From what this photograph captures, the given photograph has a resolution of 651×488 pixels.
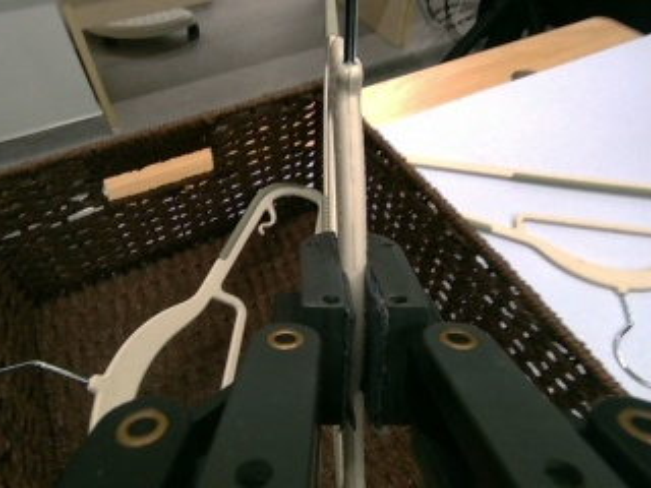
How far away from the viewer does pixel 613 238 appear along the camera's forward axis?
1.335 feet

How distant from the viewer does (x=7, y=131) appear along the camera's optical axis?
1208 millimetres

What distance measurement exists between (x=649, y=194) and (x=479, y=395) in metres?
0.488

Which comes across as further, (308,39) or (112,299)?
(308,39)

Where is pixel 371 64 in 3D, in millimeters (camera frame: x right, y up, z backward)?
(174, 695, -1712)

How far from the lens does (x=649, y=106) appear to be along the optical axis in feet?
1.763

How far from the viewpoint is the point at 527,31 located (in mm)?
1537

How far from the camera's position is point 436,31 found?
1.877m

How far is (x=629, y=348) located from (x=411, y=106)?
0.348m

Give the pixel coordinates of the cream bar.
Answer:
[348, 204]

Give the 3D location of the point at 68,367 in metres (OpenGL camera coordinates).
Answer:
(-0.180, -0.086, -0.297)

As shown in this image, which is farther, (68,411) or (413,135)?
(413,135)

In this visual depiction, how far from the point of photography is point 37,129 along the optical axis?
1261mm

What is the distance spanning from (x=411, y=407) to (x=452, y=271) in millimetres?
196

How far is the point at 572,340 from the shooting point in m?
0.205

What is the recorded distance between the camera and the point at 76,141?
135.4 centimetres

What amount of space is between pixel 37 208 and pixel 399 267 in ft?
0.905

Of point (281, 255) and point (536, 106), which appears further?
point (536, 106)
